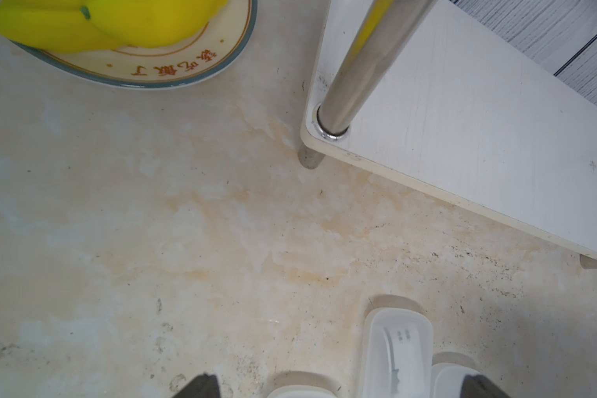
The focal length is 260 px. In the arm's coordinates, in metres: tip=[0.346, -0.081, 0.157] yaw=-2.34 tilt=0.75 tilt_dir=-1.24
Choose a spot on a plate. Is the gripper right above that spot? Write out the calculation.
Plate: pixel (183, 64)
Spot straight below the gripper: (266, 328)
Error right in the image ≈ -0.079 m
Error up in the image ≈ 0.203 m
Image right, in the arm's axes = (cos(yaw), sin(yaw)) = (cos(-2.34), sin(-2.34)) = (-0.696, -0.718)
Image up, in the arm's axes = (-sin(yaw), cos(yaw)) = (0.718, -0.696)
Move = error right · image right + error up · image up = -0.079 · (-0.696, -0.718) + 0.203 · (0.718, -0.696) = (0.201, -0.085) m
Target = tip + move = (0.346, -0.081) + (0.201, -0.085) = (0.547, -0.166) m
Length of the move = √(0.201² + (-0.085)²) = 0.218 m
Lined up (within 0.02 m)? 0.218 ≥ 0.02, so no
